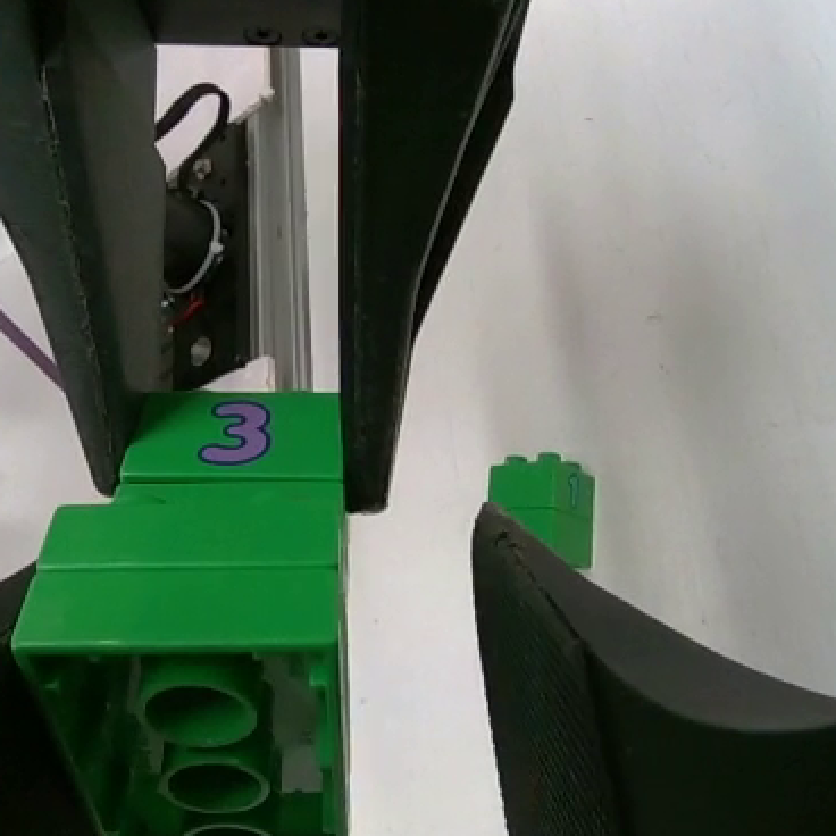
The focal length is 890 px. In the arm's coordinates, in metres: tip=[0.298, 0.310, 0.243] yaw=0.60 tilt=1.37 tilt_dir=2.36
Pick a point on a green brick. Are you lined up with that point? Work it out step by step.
Green brick: pixel (198, 435)
Spot straight below the gripper: (781, 667)
Error right in the image ≈ 0.003 m
Error up in the image ≈ 0.006 m
Image right, in the arm's axes = (cos(yaw), sin(yaw)) = (cos(0.60), sin(0.60)) = (0.825, 0.565)
Image up, in the arm's axes = (-sin(yaw), cos(yaw)) = (-0.565, 0.825)
Move = error right × image right + error up × image up = 0.003 × (0.825, 0.565) + 0.006 × (-0.565, 0.825) = (-0.001, 0.007) m
New position = tip + move = (0.298, 0.310) + (-0.001, 0.007) = (0.297, 0.317) m
Length of the move = √((-0.001)² + 0.007²) = 0.007 m
Lined up (within 0.02 m)? 0.007 < 0.02, so yes
